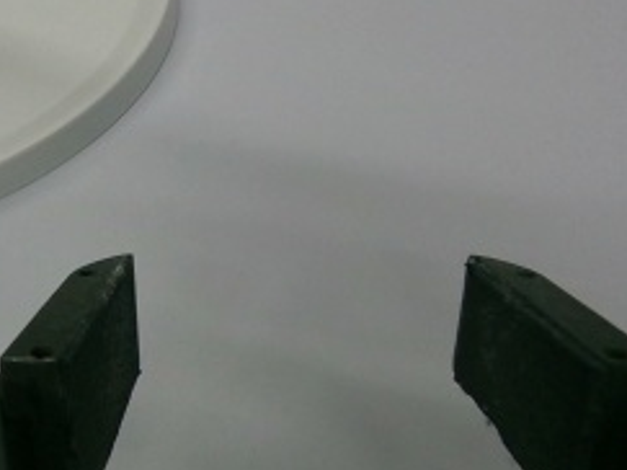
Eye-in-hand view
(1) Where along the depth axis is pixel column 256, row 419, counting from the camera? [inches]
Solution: 4.7 inches
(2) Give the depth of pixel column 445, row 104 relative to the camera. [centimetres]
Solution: 18.5 centimetres
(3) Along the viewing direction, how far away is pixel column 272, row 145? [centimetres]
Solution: 16.9 centimetres
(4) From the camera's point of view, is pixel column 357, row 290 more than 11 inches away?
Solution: no
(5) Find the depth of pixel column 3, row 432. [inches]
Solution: 2.2 inches
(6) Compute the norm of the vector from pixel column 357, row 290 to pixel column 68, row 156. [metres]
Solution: 0.093 metres
